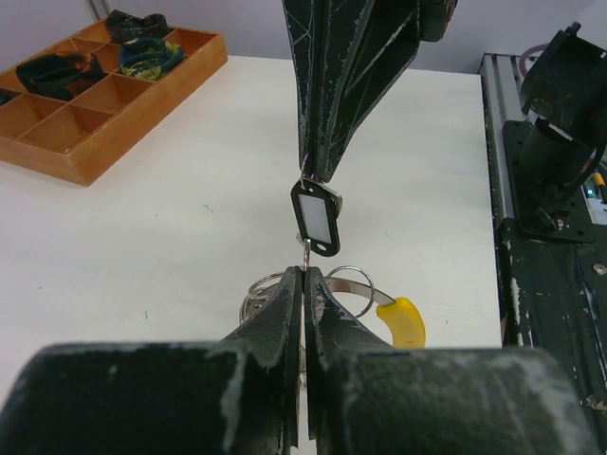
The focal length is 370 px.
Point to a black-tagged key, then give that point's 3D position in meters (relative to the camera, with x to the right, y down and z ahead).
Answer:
(316, 218), at (0.003, -0.004, 0.173)

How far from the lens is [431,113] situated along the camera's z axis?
523 mm

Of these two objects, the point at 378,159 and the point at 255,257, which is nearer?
the point at 255,257

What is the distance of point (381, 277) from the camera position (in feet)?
1.146

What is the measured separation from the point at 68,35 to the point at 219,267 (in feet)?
1.959

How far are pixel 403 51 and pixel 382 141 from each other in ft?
1.059

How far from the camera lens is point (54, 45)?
0.609 meters

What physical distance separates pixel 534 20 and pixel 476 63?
0.323 ft

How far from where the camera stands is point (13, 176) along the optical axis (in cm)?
46.9

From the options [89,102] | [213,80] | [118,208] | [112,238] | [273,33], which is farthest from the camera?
[273,33]

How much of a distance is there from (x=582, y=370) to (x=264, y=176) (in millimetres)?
357

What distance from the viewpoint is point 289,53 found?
68.9 centimetres

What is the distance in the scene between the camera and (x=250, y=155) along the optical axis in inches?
18.73

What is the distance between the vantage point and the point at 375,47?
15.0 cm

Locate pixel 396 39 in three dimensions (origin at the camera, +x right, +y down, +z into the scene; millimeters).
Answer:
(39, -84, 165)

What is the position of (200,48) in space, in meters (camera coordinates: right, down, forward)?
(-0.171, -0.280, 0.577)

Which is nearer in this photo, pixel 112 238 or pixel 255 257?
pixel 255 257

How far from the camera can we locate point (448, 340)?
0.307 metres
